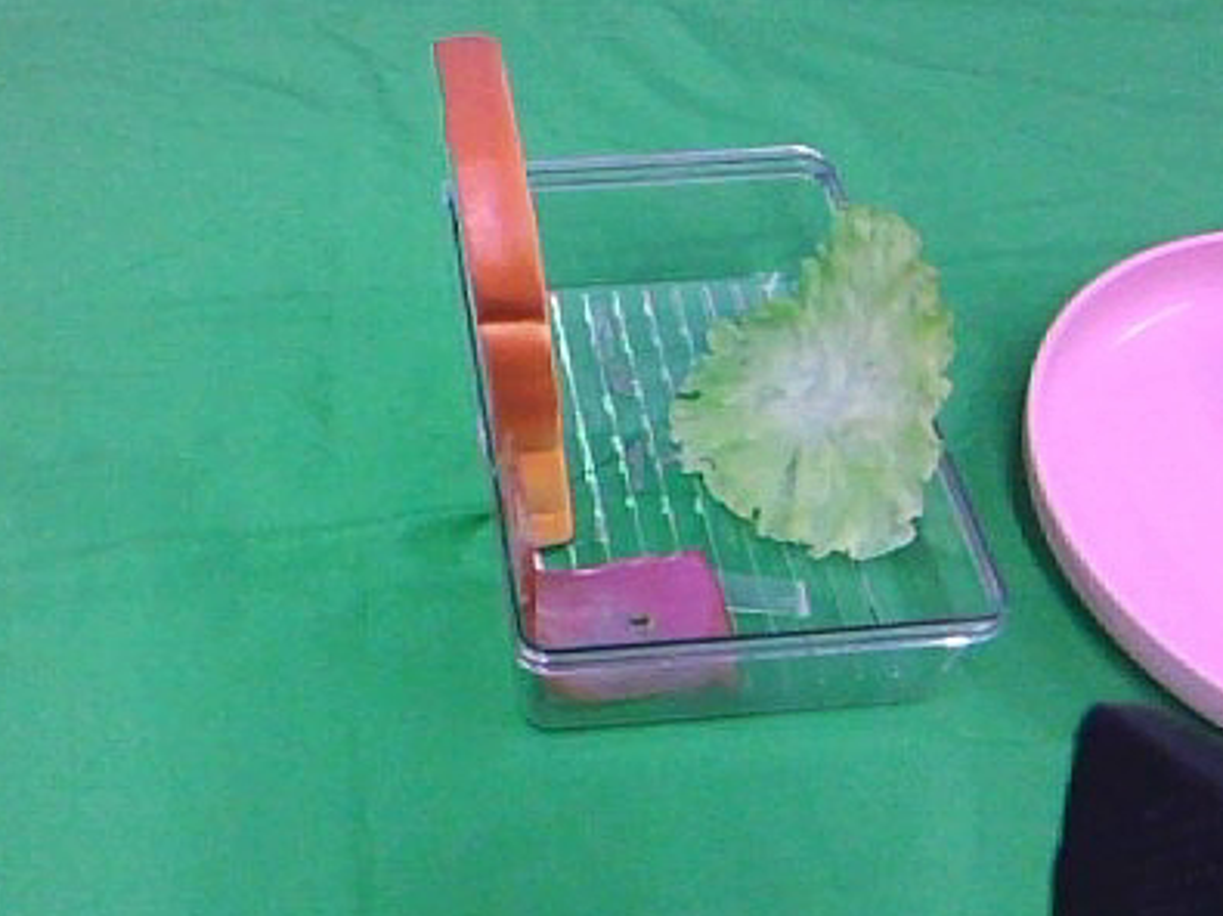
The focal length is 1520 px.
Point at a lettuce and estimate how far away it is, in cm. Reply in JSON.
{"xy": [812, 394], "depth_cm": 49.4}
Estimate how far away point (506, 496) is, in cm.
42.3
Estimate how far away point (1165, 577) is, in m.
0.460
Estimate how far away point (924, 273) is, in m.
0.445
